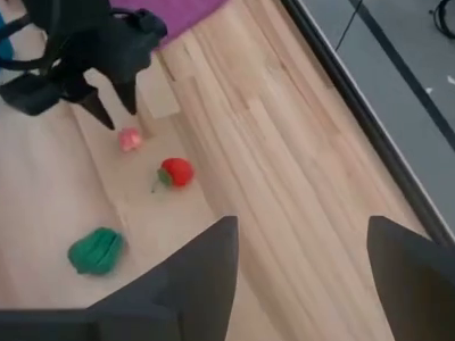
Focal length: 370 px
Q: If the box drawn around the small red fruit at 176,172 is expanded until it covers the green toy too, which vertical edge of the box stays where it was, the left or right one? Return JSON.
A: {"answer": "right"}
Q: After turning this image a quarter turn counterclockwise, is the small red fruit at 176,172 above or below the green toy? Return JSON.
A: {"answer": "above"}
